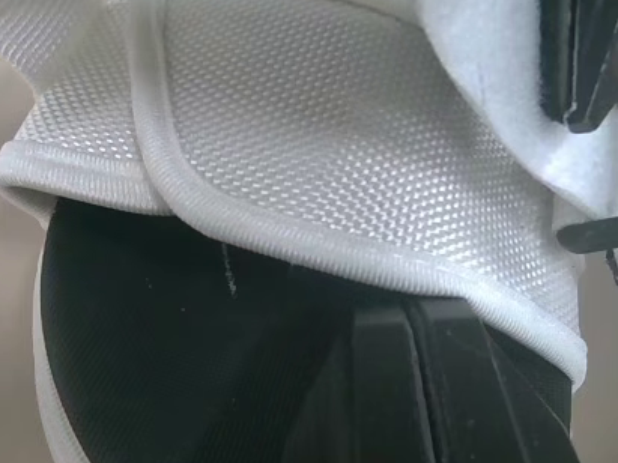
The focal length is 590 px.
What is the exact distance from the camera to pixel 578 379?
10.1 cm

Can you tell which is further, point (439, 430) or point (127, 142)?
point (127, 142)

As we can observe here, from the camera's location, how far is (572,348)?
9.8cm

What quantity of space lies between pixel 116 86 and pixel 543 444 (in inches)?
3.75

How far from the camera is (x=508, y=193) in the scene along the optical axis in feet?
0.324

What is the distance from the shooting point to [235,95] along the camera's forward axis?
101mm

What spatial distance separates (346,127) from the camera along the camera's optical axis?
0.096m

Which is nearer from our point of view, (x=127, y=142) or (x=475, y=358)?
(x=475, y=358)

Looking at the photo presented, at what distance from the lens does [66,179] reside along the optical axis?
0.350 ft

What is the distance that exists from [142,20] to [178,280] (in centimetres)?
4.8

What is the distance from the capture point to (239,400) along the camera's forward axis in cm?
9.0

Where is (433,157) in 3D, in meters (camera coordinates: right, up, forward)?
(0.020, 0.012, 0.094)

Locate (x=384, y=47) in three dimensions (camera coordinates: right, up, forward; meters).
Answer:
(0.013, 0.031, 0.101)

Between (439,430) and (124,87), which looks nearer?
(439,430)

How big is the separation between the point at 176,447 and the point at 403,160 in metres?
0.056

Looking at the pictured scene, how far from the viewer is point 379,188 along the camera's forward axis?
91 mm

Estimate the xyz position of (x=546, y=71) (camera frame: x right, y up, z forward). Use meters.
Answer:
(0.036, 0.024, 0.088)

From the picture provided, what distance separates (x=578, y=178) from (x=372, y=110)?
0.041 meters

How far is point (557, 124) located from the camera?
0.095m

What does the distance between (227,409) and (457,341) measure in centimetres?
3.9

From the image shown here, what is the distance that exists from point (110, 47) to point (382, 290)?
0.073m
